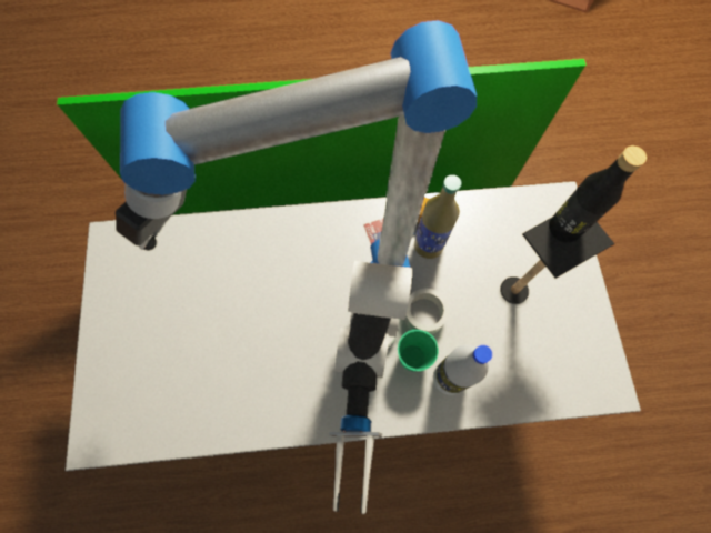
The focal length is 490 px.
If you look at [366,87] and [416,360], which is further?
[416,360]

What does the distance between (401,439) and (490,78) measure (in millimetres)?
1215

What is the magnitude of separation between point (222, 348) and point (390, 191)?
591 millimetres

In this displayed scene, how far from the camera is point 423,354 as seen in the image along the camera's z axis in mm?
1111

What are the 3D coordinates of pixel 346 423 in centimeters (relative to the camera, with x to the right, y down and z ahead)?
(-1.7, 28.3, 88.3)

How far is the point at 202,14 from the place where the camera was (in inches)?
95.19

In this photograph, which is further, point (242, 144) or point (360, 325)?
point (360, 325)

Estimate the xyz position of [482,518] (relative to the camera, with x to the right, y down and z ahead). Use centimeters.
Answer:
(43.0, 85.0, 166.1)

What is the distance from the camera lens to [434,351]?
103.7 centimetres

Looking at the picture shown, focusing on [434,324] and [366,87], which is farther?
[434,324]

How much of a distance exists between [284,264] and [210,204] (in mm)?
603

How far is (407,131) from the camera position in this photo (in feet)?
1.948

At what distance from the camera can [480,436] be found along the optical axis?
175.0 centimetres

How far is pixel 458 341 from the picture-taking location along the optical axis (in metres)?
1.126

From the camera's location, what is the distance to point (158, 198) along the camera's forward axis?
0.618 meters

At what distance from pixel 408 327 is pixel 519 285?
0.268m

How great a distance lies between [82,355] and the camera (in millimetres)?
1109
